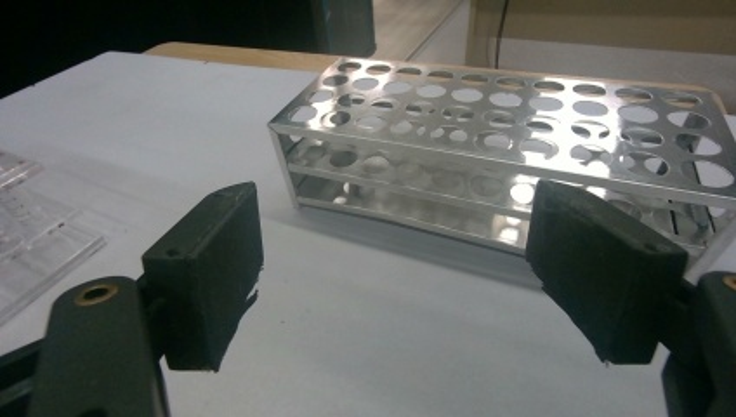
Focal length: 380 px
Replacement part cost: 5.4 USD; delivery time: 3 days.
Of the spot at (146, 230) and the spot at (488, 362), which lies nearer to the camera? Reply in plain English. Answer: The spot at (488, 362) is closer to the camera.
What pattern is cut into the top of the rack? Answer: Rows of round holes
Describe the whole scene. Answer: A shiny metal rack with holes in its top stands on a white work surface. Two dark gripper fingers reach in from the lower left and lower right, and some clear plastic items lie at the left edge. The background holds a dark area and a pale brown panel.
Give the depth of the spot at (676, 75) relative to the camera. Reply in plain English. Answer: 181.9 centimeters from the camera.
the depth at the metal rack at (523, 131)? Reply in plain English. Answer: Around 20.3 centimeters.
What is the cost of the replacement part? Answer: 5.4 USD
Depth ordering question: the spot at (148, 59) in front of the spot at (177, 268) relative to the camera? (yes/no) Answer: no
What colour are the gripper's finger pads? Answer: The gripper's finger pads are black.
